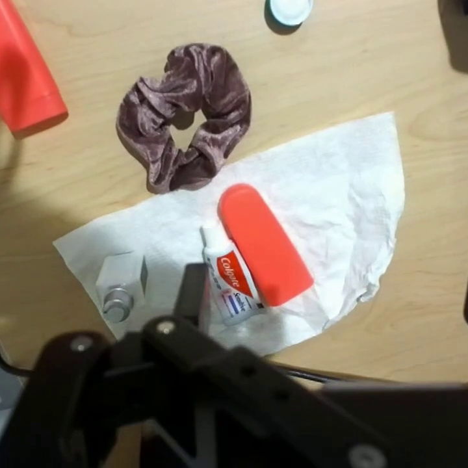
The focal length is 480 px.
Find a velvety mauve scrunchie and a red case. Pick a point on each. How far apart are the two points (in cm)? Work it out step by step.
Velvety mauve scrunchie: at (201, 83), depth ≈ 32.0 cm
Red case: at (7, 60), depth ≈ 30.4 cm
Offset across the image ≈ 12.2 cm
Depth offset = 32.0 - 30.4 = 1.6 cm
Distance = √(offset across the image² + depth offset²) = √(12.2² + 1.6²) = 12.3 cm
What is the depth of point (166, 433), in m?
0.11
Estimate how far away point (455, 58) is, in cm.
36.6
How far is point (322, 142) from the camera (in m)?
0.37
